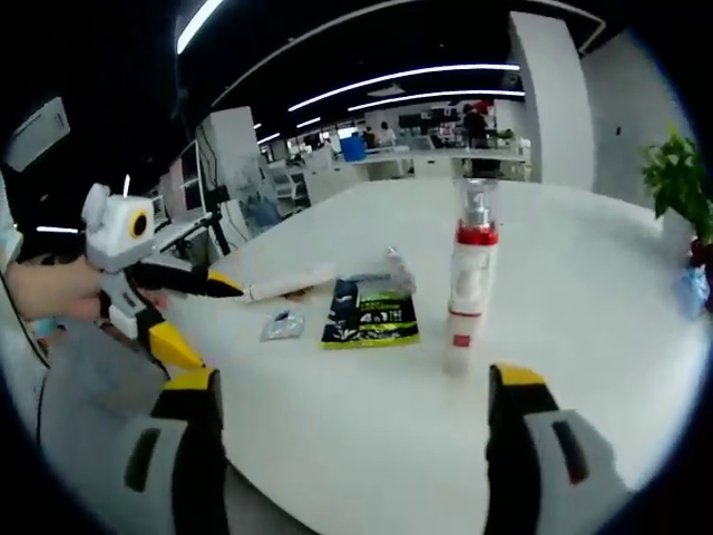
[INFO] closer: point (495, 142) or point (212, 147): Point (495, 142).
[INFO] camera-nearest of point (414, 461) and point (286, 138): Point (414, 461).
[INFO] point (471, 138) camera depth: 2.9m.
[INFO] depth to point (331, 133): 4.9m.
